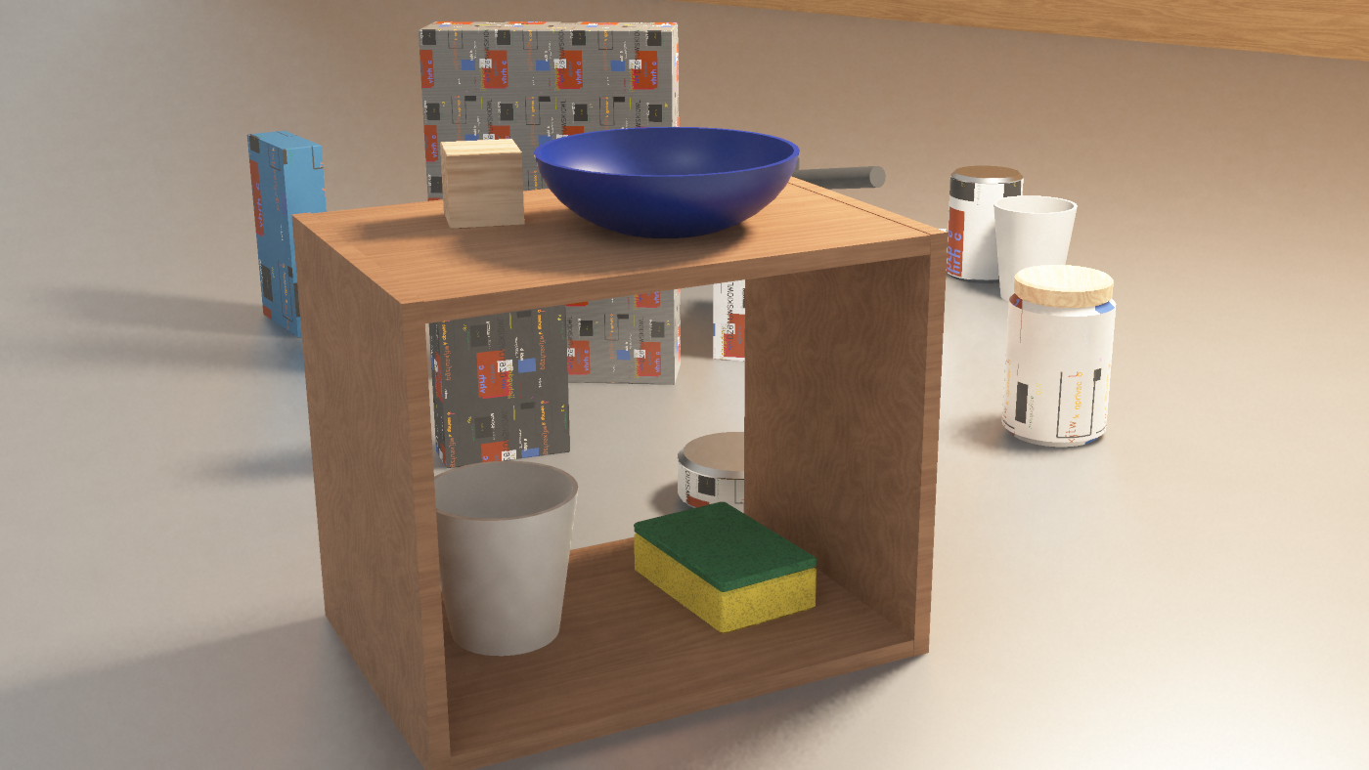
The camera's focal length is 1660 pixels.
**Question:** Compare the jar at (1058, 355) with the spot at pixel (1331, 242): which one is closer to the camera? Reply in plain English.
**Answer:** That's the jar at (1058, 355).

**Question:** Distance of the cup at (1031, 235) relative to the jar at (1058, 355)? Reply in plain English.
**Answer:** 0.4 meters or so.

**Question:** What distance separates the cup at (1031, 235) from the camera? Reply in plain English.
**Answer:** Looks like 1.6 meters.

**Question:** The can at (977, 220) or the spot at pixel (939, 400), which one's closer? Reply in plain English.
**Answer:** The spot at pixel (939, 400) is nearer the lens.

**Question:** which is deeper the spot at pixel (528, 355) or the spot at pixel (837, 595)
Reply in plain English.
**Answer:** That's the spot at pixel (528, 355).

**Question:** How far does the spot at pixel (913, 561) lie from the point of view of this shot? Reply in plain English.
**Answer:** Looks like 0.9 meters.

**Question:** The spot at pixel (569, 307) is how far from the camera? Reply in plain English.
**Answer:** It's about 1.4 meters away.

